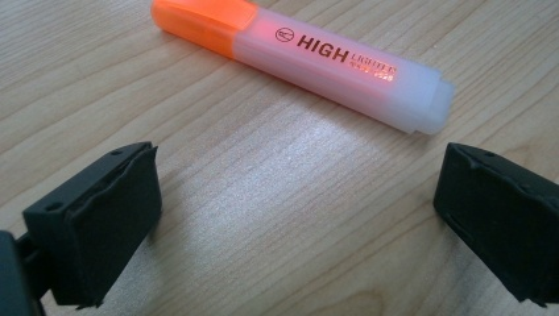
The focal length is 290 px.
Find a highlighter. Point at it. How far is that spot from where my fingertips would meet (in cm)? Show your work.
Where the fingertips would meet: at (305, 174), depth ≈ 11.2 cm
Highlighter: at (310, 62), depth ≈ 10.3 cm
Forward = object depth - fingertip depth = 10.3 - 11.2 = -0.9 cm
Right of the fingertips ≈ 0.1 cm
Down from the fingertips ≈ -4.1 cm
Total distance = √(forward² + right² + down²) = √((-0.9)² + 0.1² + (-4.1)²) = 4.2 cm
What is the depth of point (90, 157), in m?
0.101
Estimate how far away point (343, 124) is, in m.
0.108
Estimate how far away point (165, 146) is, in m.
0.103
